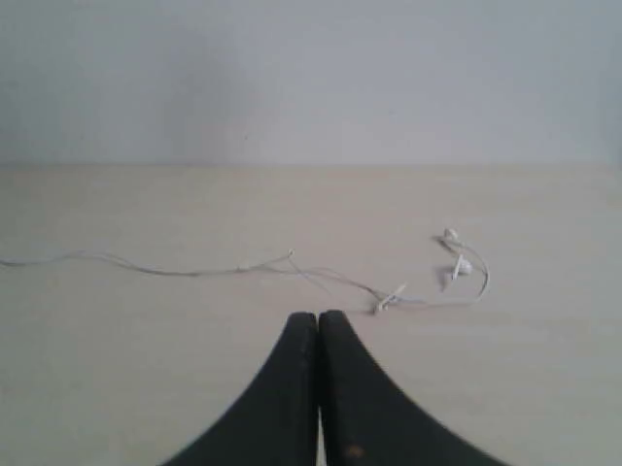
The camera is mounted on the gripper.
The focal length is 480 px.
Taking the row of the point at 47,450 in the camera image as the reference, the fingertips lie above it.
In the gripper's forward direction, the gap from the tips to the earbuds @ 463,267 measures 32.7 cm.
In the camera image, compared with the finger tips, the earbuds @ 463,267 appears higher.
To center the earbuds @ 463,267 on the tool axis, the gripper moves 15.5 cm right and 14.4 cm down.
